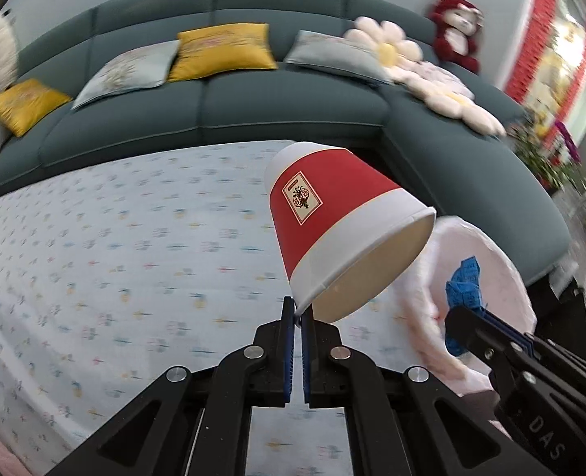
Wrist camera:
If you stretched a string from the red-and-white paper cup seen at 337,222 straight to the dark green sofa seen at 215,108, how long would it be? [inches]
31.7
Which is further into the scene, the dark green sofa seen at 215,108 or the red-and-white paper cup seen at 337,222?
dark green sofa
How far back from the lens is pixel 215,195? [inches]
14.1
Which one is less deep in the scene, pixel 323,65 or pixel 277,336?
pixel 277,336
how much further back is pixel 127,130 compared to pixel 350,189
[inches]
21.9
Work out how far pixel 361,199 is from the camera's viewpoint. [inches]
3.8
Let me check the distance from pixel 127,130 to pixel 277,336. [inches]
35.0
